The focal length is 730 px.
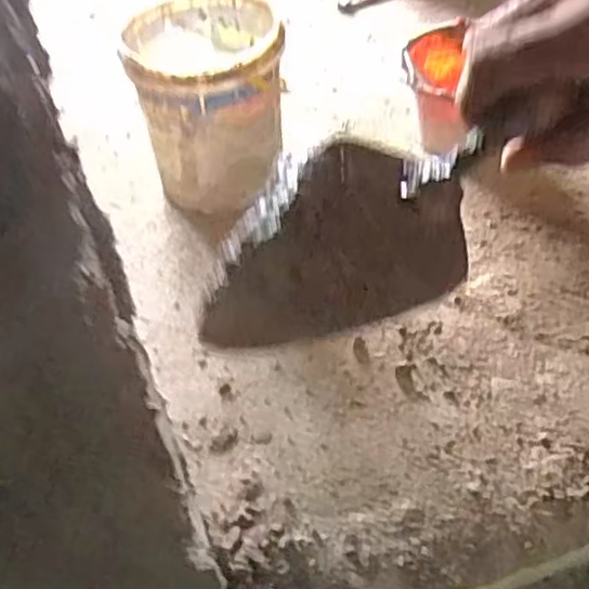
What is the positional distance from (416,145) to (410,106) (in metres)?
0.098

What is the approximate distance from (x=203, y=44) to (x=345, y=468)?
0.953 meters

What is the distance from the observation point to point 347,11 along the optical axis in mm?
2181

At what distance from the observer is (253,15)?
1529 mm

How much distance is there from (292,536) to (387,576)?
14.5 centimetres

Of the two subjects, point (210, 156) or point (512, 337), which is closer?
point (512, 337)

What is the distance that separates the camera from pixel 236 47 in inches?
61.96

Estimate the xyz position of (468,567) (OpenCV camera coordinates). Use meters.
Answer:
(0.252, 0.395, 1.096)

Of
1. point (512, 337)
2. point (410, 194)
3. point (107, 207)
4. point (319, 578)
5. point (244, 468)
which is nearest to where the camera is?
point (410, 194)

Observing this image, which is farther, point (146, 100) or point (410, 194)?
point (146, 100)

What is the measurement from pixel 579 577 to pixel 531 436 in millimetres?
228

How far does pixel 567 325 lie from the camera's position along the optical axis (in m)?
1.347

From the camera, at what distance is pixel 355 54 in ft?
6.480

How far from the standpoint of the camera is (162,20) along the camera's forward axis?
149.6cm

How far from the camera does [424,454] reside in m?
1.183

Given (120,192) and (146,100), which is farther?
(120,192)

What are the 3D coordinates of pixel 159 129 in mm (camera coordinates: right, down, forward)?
(-274, -336, 1440)

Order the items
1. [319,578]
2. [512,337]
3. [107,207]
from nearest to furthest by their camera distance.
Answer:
[319,578]
[512,337]
[107,207]

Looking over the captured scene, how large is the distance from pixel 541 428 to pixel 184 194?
0.854 meters

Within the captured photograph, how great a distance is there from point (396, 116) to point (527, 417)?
2.858 ft

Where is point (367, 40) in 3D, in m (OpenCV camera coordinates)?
(0.206, -0.720, 2.015)

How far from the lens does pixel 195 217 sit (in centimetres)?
161.5

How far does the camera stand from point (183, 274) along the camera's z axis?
1.489 meters
